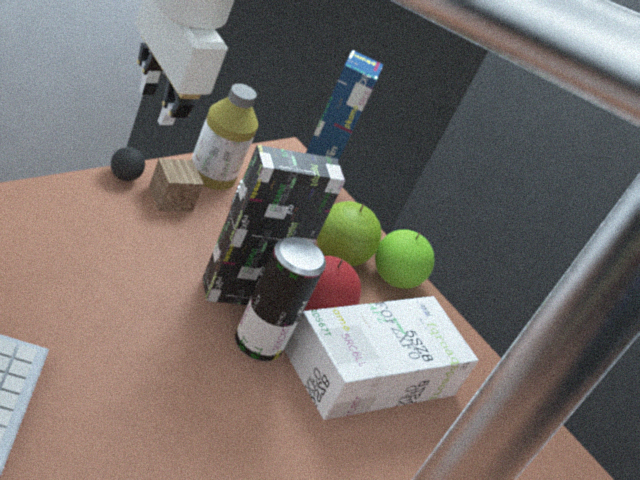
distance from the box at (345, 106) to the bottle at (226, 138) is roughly 6.0 in
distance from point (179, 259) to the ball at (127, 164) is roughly 5.2 in
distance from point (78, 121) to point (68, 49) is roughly 5.9 in
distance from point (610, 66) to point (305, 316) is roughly 21.3 in
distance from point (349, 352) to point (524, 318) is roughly 26.2 in
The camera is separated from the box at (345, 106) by 48.5 in.
